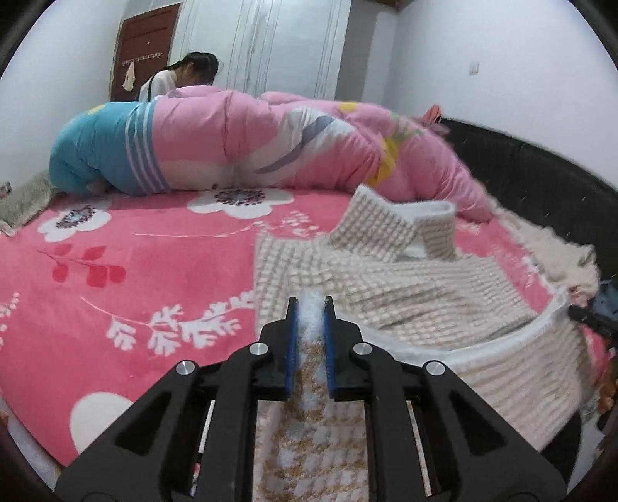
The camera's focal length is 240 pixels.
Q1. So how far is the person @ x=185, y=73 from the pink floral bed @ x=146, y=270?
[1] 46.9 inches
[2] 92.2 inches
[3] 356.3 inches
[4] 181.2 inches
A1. [1]

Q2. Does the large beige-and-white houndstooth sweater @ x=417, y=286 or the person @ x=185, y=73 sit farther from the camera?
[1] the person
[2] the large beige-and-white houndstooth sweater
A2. [1]

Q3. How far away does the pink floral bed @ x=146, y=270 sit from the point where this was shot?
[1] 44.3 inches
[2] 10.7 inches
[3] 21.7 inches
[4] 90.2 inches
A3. [2]

